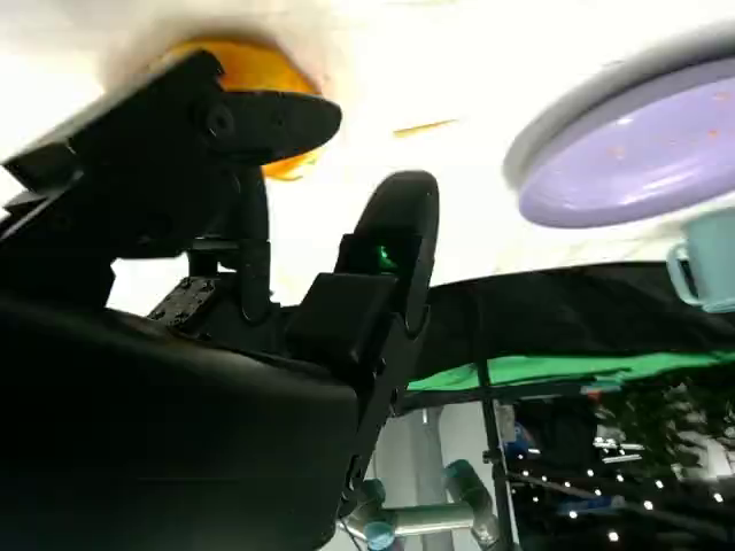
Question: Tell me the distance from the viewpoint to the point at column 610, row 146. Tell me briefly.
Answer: 307 mm.

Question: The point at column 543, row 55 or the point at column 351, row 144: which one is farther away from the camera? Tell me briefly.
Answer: It would be the point at column 351, row 144.

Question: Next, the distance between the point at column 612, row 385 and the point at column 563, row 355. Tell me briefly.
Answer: ~683 mm

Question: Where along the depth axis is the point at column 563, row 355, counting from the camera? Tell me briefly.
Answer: Roughly 931 mm.

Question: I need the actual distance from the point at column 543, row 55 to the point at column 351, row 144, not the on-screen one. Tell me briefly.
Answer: 119 mm or so.

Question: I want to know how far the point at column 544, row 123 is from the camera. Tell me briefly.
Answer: Depth: 283 mm.

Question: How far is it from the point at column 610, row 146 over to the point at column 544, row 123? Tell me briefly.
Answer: ~61 mm

